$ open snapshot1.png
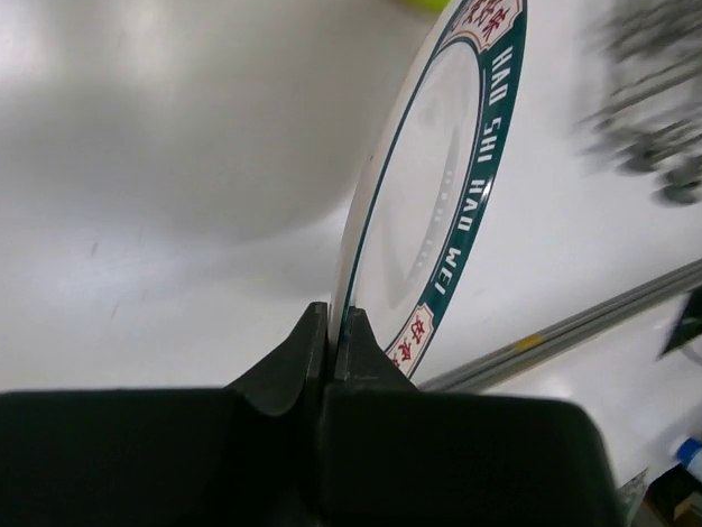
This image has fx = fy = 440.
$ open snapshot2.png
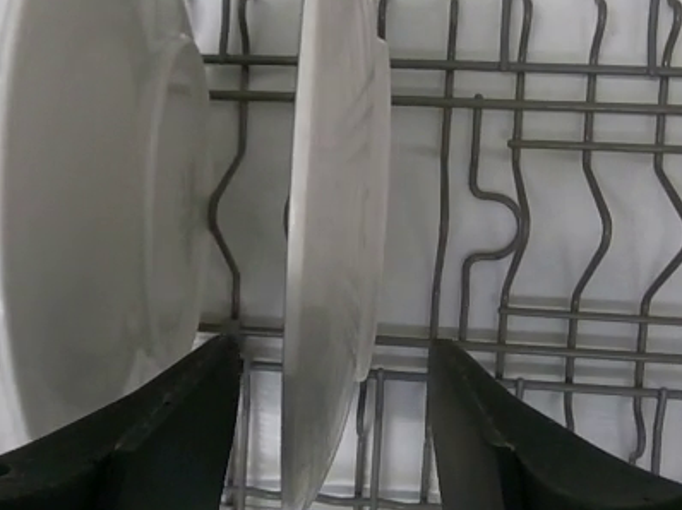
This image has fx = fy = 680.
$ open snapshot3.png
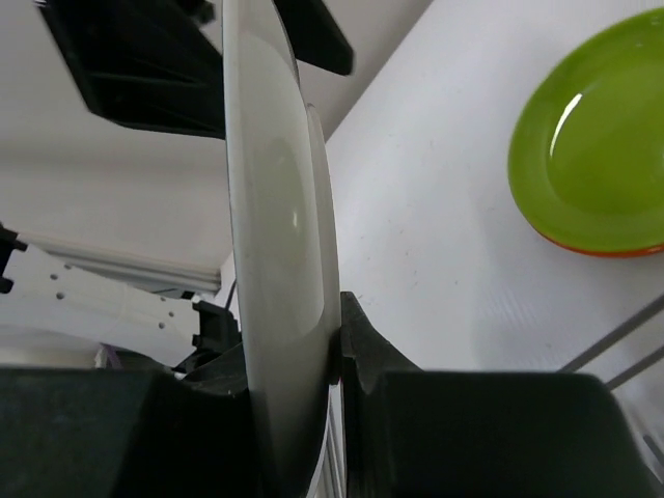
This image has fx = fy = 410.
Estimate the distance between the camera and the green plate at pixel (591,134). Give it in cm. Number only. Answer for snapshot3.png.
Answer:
27.7
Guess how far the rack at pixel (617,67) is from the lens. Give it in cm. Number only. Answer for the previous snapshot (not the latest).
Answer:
27.4
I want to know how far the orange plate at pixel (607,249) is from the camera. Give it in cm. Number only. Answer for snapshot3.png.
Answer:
24.0
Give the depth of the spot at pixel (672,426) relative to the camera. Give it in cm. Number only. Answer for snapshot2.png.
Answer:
27.9
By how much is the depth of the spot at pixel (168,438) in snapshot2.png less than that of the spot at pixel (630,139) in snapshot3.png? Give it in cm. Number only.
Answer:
16.0
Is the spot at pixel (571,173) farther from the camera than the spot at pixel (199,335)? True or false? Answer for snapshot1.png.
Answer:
true
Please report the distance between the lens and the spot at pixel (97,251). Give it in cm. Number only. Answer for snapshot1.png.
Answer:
22.8
